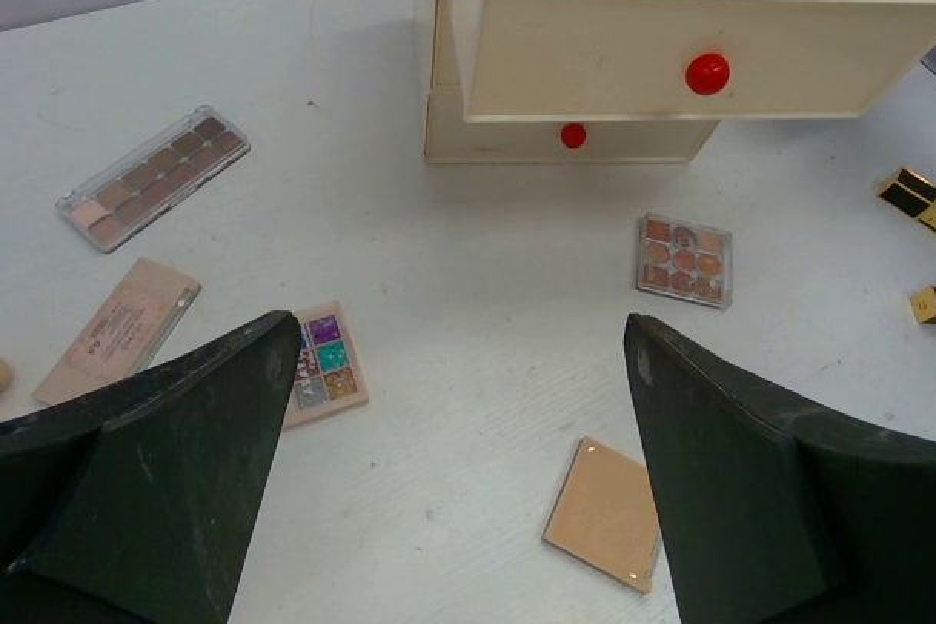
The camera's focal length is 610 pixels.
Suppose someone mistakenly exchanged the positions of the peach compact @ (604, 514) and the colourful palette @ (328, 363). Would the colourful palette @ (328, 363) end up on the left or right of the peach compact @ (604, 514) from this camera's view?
right
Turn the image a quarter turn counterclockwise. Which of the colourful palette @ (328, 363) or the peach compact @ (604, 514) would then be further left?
the colourful palette
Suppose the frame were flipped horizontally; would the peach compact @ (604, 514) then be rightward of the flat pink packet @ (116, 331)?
no
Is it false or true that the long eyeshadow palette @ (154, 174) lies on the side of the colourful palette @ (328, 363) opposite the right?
true
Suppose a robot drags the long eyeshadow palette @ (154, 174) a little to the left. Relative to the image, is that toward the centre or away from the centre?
away from the centre
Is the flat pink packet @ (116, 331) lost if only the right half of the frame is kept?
yes
